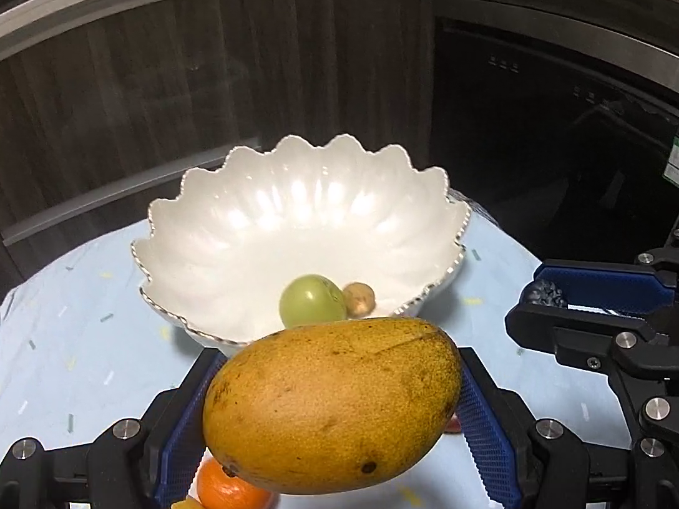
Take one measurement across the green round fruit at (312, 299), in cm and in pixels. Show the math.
Physical size ≈ 4.6 cm
Edges: (279, 304), (342, 295)
Apparent size = sqrt((342 - 279)^2 + (304 - 295)^2) = 64 px
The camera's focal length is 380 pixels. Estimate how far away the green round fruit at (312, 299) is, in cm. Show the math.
Depth = focal length * physical size / apparent size = 380 * 4.6 / 64 = 27.3 cm
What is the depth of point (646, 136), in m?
0.394
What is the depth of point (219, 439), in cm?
8.4
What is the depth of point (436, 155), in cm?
88.0
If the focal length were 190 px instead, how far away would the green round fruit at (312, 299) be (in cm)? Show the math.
Depth = focal length * physical size / apparent size = 190 * 4.6 / 64 = 13.7 cm
